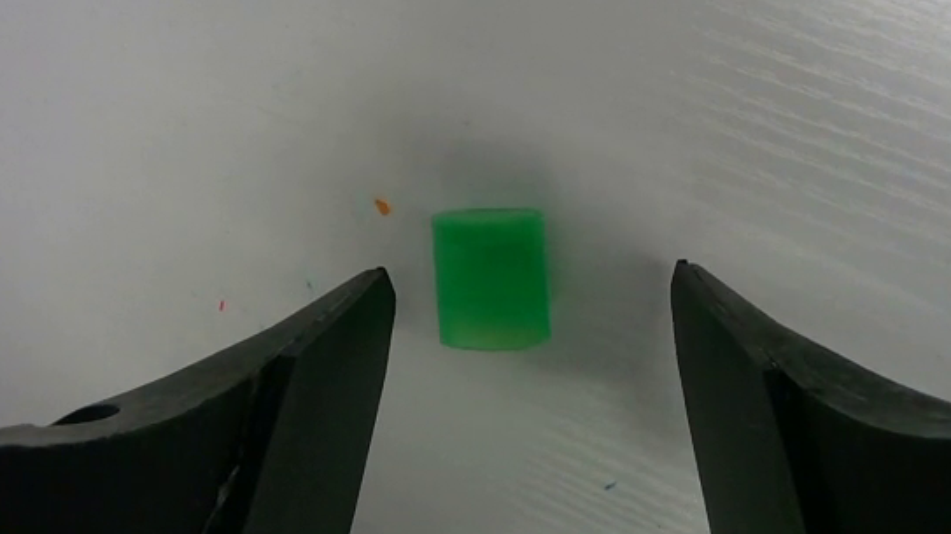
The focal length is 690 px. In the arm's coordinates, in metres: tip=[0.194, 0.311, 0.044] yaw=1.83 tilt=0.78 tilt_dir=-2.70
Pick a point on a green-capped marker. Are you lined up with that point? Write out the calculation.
Green-capped marker: at (491, 267)
Spot straight below the gripper: (539, 274)
Gap right in the image ~ -0.011 m
Gap up in the image ~ 0.002 m
Image right, in the arm's axes = (cos(yaw), sin(yaw)) = (cos(1.83), sin(1.83)) = (-0.256, 0.967)
Image up, in the arm's axes = (-sin(yaw), cos(yaw)) = (-0.967, -0.256)
Move = gap right * image right + gap up * image up = -0.011 * (-0.256, 0.967) + 0.002 * (-0.967, -0.256) = (0.001, -0.011) m
Goal = tip + move = (0.194, 0.311) + (0.001, -0.011) = (0.195, 0.300) m
Distance to move = sqrt(0.001**2 + (-0.011)**2) = 0.011 m
Lined up (within 0.02 m)? 0.011 < 0.02, so yes
